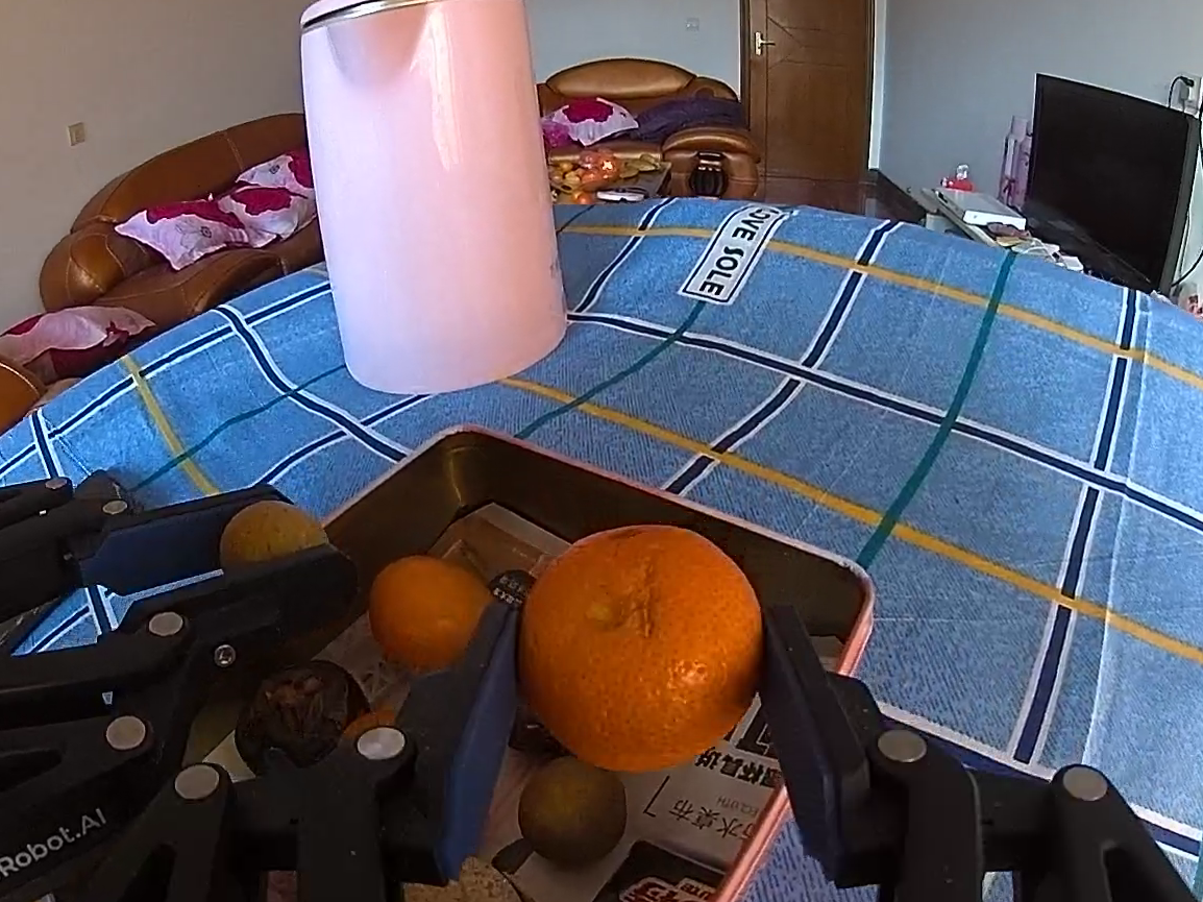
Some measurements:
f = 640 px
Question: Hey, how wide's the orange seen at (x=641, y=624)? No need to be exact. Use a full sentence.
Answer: To grasp the orange seen at (x=641, y=624), the gripper must open about 4 cm.

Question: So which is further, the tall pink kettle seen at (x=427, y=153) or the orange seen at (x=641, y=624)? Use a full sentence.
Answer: Given the tall pink kettle seen at (x=427, y=153) and the orange seen at (x=641, y=624), the farther one from the lens is the tall pink kettle.

